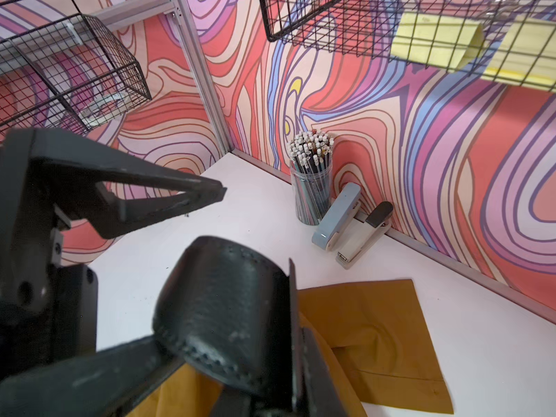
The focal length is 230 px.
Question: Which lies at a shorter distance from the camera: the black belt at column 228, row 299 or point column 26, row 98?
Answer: Looks like the black belt at column 228, row 299.

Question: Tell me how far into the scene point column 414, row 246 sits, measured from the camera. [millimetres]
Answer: The depth is 487 mm.

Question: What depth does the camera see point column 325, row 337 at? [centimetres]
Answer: The camera is 40.1 cm from point column 325, row 337.

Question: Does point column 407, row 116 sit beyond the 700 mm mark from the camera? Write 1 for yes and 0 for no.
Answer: 0

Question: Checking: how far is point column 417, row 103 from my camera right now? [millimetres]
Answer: Around 355 mm.

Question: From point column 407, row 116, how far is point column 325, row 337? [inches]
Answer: Roughly 14.7 in.

